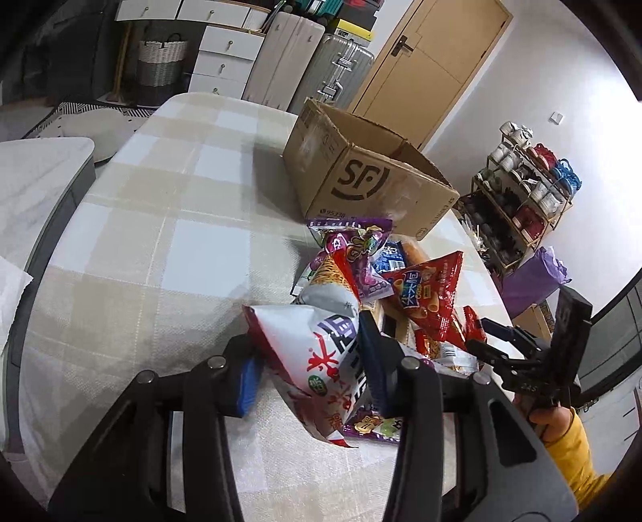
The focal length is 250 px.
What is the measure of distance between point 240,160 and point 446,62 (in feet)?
9.721

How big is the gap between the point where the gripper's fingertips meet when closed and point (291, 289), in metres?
0.117

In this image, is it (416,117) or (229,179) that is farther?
(416,117)

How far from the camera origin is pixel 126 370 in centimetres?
12.9

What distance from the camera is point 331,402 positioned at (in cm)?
9.2

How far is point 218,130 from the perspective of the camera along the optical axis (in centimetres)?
38.2

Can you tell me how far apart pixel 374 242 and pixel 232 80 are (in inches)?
68.31

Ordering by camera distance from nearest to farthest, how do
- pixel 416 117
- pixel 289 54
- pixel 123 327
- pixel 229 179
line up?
pixel 123 327 → pixel 229 179 → pixel 289 54 → pixel 416 117

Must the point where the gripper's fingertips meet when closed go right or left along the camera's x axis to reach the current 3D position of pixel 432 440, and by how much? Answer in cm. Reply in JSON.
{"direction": "right", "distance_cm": 2.9}

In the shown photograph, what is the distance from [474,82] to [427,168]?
123.67 inches

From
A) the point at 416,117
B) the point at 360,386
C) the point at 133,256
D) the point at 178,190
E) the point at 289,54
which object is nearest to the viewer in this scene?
the point at 360,386

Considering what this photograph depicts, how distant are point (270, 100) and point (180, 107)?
1.355m

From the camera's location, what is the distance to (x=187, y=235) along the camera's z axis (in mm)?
230

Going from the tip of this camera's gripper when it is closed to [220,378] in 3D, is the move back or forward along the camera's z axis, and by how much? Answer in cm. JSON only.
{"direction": "back", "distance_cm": 6.2}

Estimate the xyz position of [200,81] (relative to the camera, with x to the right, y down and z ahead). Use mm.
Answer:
(-813, -1225, 1306)

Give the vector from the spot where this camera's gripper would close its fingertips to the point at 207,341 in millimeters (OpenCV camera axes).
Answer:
(-86, 36, 46)

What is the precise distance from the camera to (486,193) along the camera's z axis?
174.4cm

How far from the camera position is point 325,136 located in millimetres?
281

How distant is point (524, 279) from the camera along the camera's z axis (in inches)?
54.95

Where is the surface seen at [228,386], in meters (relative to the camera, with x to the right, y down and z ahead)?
(-0.027, 0.042, 0.066)

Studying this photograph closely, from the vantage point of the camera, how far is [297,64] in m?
1.293

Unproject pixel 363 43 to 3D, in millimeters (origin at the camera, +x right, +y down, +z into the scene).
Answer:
(371, -1572, 1327)

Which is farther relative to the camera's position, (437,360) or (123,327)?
(437,360)

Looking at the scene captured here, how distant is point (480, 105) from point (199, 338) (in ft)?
11.005

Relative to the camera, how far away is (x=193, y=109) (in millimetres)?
404

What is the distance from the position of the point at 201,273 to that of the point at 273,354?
0.153m

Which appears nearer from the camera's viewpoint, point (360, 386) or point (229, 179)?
point (360, 386)
